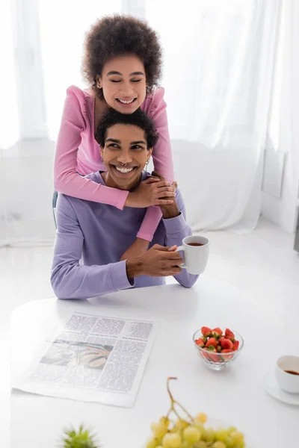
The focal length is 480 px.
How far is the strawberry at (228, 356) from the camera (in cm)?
95.9
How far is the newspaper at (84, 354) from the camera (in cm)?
101.7
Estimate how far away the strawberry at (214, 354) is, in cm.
95.8
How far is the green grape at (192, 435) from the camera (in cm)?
59.7
